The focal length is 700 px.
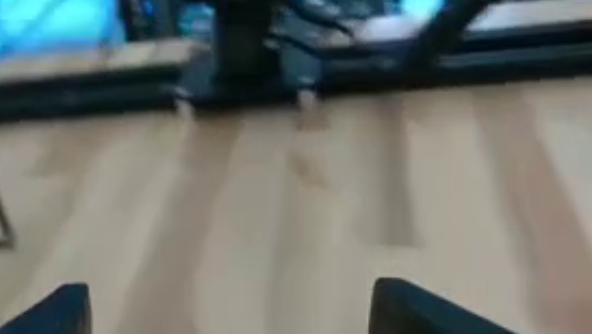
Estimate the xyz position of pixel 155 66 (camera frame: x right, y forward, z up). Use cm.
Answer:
(-13.9, 67.7, 9.8)

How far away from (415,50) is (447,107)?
0.055 m

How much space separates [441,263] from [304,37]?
31.2 cm

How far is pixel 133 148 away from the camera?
0.577 meters

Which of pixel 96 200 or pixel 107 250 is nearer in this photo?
pixel 107 250

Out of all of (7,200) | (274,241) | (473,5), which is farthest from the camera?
(473,5)

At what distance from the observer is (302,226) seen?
1.502ft

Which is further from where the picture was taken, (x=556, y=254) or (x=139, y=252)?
(x=139, y=252)

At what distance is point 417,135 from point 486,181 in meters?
0.078

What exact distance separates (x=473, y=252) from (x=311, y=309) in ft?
0.330

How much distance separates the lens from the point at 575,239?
16.72 inches

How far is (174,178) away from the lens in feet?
1.729

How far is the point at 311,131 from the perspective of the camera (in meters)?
0.571

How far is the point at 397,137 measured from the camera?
549 mm

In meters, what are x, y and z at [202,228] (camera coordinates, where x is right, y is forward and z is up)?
(-0.063, 0.468, -0.041)

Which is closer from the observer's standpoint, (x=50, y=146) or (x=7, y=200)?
(x=7, y=200)

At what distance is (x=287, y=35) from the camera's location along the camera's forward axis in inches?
24.48

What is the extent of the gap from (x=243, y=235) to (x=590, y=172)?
222 mm

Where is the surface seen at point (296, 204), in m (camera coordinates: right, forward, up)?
(-0.002, 0.482, -0.026)

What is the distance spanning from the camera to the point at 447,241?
0.432m

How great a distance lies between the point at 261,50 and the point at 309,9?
7.5 centimetres

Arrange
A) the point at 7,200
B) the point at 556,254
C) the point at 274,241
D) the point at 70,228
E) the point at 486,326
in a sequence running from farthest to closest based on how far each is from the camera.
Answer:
the point at 7,200 > the point at 70,228 > the point at 274,241 > the point at 556,254 > the point at 486,326

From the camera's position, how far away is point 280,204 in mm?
483
